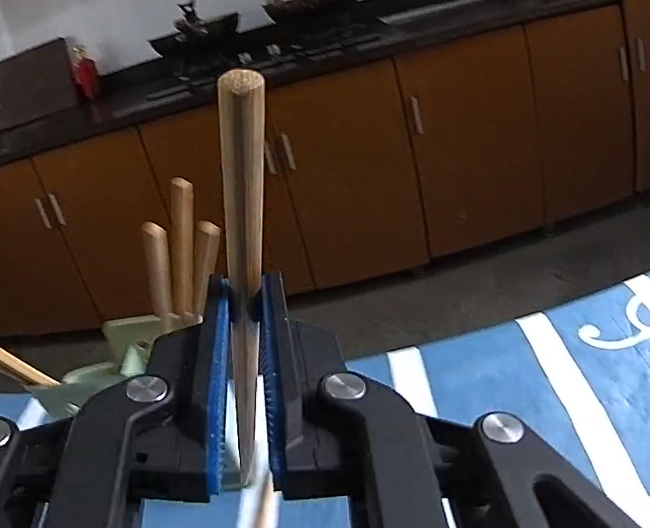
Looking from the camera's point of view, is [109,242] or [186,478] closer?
[186,478]

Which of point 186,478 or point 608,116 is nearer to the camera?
point 186,478

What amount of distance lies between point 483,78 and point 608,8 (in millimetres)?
486

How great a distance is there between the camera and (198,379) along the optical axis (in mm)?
87

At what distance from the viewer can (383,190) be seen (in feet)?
4.835

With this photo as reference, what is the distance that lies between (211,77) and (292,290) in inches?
27.90

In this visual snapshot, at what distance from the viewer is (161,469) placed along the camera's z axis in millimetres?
71

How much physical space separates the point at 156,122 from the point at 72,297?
0.720 metres

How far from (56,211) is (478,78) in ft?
4.381

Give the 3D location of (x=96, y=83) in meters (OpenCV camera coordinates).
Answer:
(-0.862, -0.668, 1.705)

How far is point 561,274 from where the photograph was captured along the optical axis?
1453mm

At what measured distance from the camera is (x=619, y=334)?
1.349ft

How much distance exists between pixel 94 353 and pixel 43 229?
0.474 meters

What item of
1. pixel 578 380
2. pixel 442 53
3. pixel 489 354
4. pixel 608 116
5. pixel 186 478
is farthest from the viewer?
pixel 608 116

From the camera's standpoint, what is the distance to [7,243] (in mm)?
1493

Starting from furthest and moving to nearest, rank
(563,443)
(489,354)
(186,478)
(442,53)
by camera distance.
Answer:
1. (442,53)
2. (489,354)
3. (563,443)
4. (186,478)

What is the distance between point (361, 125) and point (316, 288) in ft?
1.829

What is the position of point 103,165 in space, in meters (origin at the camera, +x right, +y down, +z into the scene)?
(-0.649, -0.275, 1.377)

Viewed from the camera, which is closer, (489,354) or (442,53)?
(489,354)

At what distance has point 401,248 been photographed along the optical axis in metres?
1.582

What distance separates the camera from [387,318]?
152.0cm

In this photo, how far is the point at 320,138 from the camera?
1.380m

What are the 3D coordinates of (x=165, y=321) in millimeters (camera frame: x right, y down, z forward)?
(-85, 33, 266)
